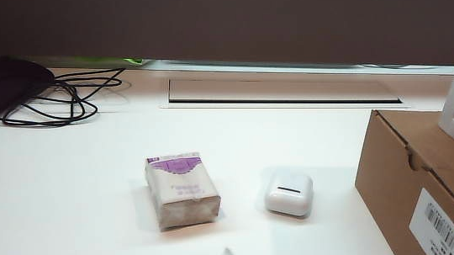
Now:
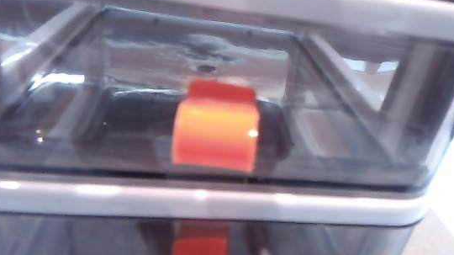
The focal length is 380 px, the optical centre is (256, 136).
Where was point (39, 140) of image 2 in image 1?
out of view
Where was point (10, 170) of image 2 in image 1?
out of view
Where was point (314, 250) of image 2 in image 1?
out of view
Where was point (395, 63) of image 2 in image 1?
out of view
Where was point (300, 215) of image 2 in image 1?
out of view
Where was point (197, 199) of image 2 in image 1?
out of view
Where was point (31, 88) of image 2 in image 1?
out of view
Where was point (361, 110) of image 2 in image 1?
out of view
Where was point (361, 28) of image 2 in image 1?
out of view
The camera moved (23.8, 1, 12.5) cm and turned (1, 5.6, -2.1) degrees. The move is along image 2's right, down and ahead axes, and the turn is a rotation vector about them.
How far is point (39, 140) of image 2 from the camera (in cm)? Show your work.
In image 1: out of view, so can't triangulate
Depth by eye ≈ 8.5 cm
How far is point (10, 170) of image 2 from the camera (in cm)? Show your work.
In image 1: out of view, so can't triangulate
Depth by eye ≈ 8.7 cm
